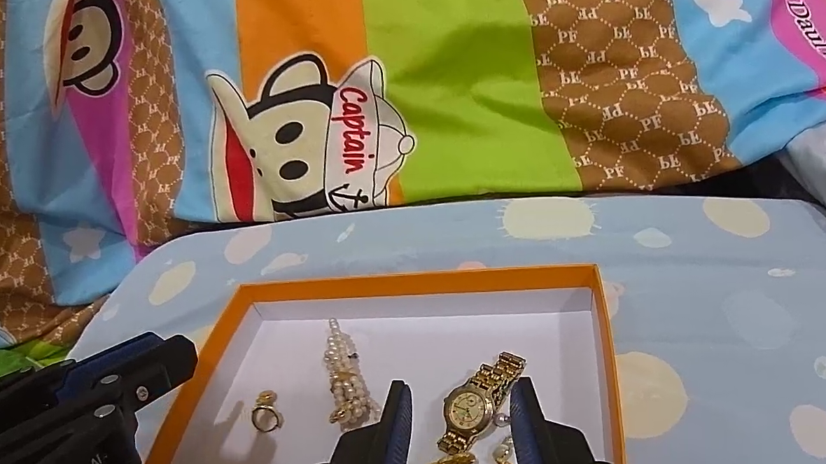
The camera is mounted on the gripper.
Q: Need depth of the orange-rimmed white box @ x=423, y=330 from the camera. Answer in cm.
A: around 23 centimeters
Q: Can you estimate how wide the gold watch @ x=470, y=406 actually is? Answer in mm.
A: around 20 millimeters
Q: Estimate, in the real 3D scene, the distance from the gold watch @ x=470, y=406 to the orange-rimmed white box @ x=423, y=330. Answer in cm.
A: around 6 centimeters
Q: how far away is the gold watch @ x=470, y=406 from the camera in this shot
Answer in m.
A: around 0.18 meters
